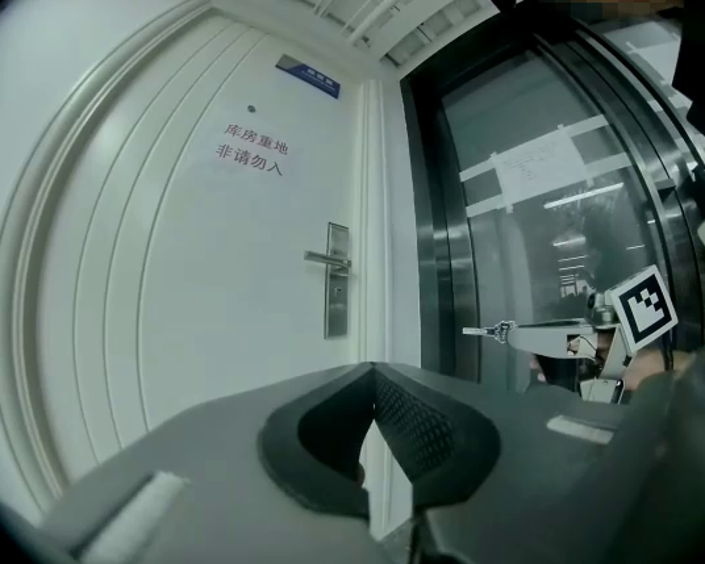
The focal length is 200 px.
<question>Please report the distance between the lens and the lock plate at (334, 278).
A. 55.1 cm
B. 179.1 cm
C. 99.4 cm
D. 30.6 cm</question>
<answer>A.</answer>
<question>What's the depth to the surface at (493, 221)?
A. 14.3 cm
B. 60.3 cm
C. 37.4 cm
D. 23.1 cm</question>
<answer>B.</answer>
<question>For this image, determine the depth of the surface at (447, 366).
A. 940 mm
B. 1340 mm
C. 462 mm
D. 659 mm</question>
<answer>D.</answer>
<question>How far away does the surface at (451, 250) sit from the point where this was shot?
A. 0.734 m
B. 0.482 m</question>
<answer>A.</answer>
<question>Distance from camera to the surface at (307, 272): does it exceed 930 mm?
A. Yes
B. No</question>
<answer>B.</answer>
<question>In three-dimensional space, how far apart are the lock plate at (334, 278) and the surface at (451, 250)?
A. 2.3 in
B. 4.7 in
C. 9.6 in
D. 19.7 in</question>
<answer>D.</answer>
